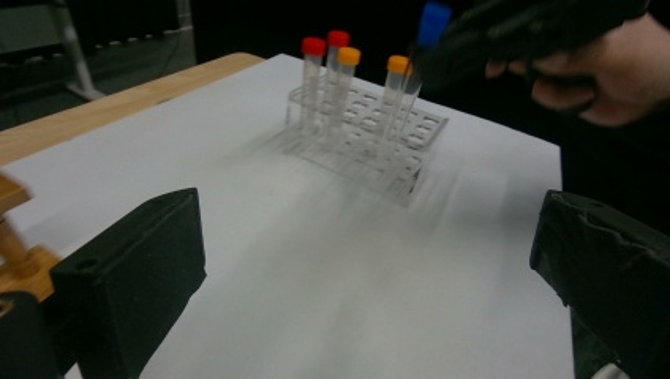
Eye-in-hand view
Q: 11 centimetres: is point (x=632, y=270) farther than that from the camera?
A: no
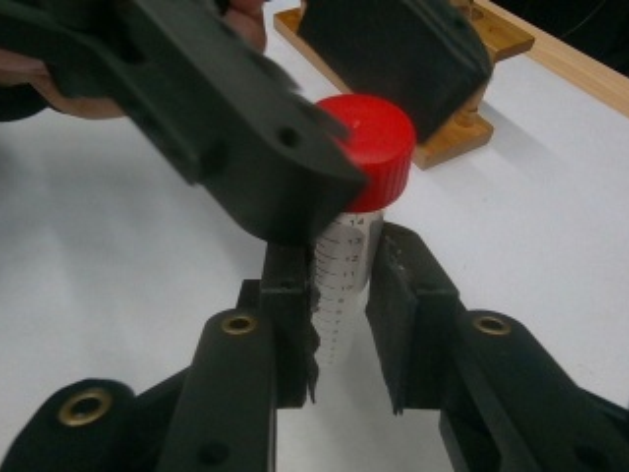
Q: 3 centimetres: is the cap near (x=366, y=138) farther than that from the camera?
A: yes
